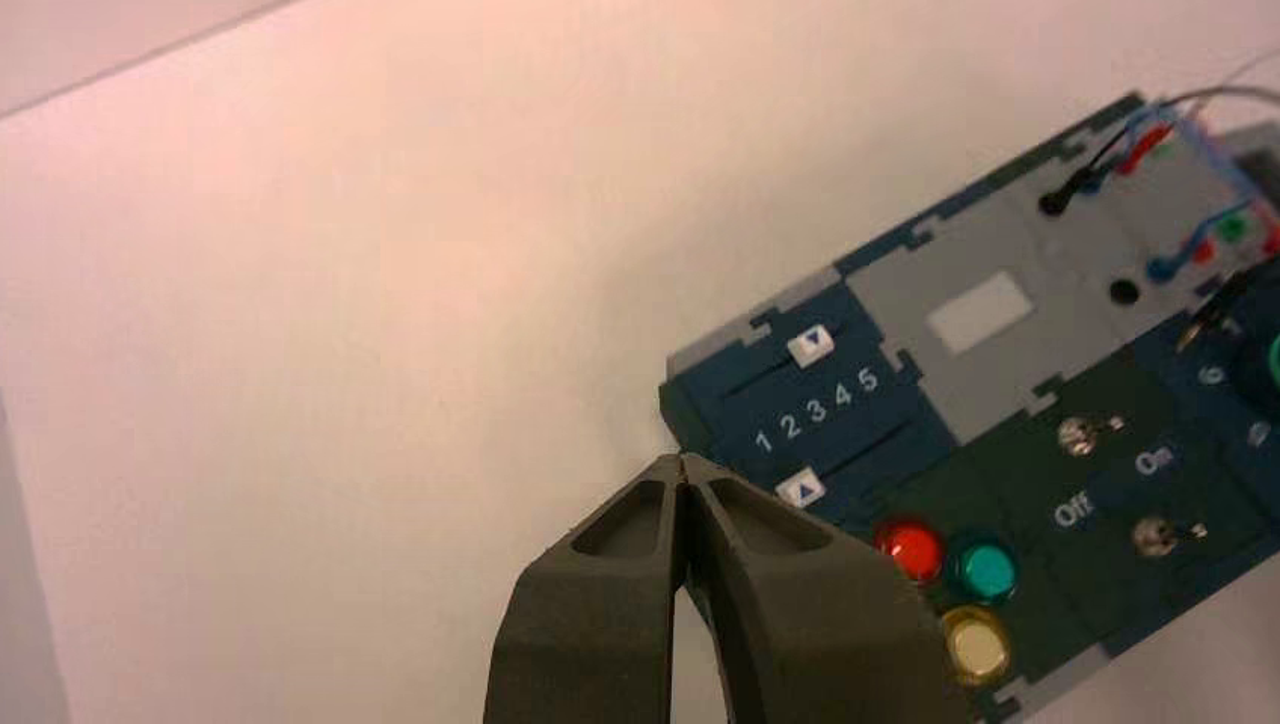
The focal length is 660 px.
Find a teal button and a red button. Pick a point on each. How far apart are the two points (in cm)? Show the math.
Teal button: at (989, 572), depth ≈ 28.8 cm
Red button: at (909, 542), depth ≈ 29.4 cm
Offset in the image plane ≈ 3.6 cm
Depth offset = 29.4 - 28.8 = 0.6 cm
Straight-line distance = √(offset in the image plane² + depth offset²) = √(3.6² + 0.6²) = 3.6 cm
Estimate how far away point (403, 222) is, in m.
0.45
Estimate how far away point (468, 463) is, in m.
0.41
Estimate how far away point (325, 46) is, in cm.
49.4
